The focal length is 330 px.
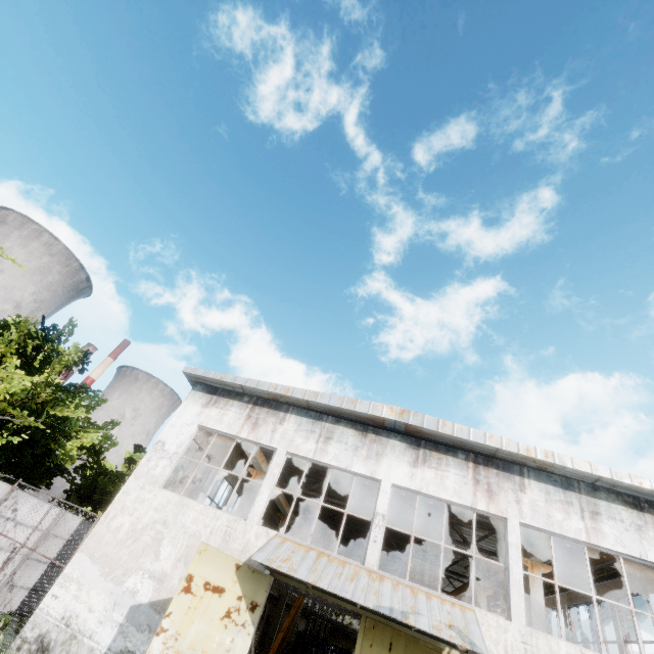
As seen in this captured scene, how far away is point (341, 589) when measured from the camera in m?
8.55

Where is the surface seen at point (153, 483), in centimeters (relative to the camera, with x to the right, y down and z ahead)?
(-647, 586, 1221)

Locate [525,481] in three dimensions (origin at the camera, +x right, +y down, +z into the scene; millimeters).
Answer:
(6866, 5348, 11297)

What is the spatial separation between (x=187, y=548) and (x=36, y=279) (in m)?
81.0

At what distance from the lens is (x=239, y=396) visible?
47.9 feet

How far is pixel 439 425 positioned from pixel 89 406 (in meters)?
18.6

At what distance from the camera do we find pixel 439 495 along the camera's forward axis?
1121cm

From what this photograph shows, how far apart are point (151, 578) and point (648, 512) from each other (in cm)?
1580

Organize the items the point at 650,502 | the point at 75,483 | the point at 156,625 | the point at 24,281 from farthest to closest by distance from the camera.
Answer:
the point at 24,281
the point at 75,483
the point at 650,502
the point at 156,625

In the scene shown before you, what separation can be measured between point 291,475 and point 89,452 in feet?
37.9

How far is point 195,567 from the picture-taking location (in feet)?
27.8

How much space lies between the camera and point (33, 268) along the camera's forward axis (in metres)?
66.9

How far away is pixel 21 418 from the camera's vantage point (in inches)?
481

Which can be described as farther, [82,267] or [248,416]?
[82,267]

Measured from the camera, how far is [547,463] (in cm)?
1121

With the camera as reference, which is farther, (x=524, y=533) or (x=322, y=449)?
(x=524, y=533)

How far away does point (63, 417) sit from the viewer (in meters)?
16.1

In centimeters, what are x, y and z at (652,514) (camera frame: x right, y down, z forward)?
(1031, 594, 1036)

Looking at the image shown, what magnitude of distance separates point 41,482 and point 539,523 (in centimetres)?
2129

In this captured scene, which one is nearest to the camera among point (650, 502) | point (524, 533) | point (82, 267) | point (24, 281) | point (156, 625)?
point (156, 625)

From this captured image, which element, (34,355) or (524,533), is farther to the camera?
(524,533)

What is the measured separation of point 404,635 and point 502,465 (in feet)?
20.0

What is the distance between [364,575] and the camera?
31.0 feet
